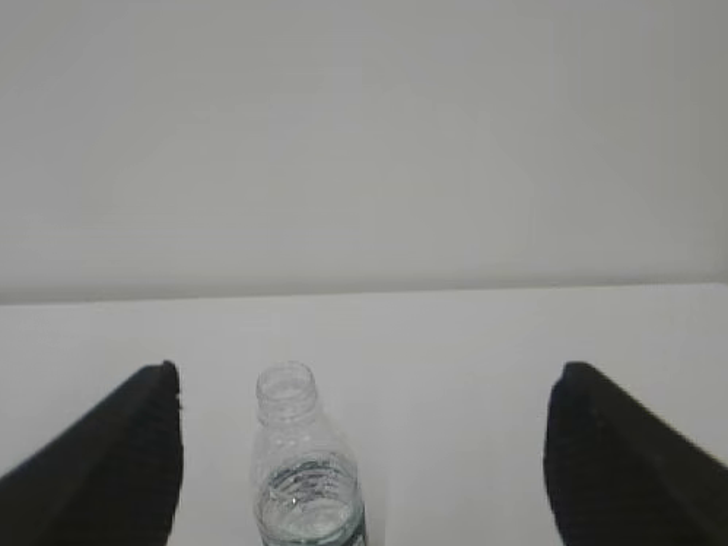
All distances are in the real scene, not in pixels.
Input: Measure the straight-line distance from the point at (171, 491) to the point at (438, 300). Round it.
Output: 58 cm
Input: Report the point-to-point distance between the point at (260, 294) and the bottle at pixel (311, 521). Round it. Don't guess: give missing if it isn't shown.
Output: 38 cm
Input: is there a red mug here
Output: no
Input: Could you work out the distance between the point at (594, 9) and the point at (439, 21)? Round it.
Output: 12 cm
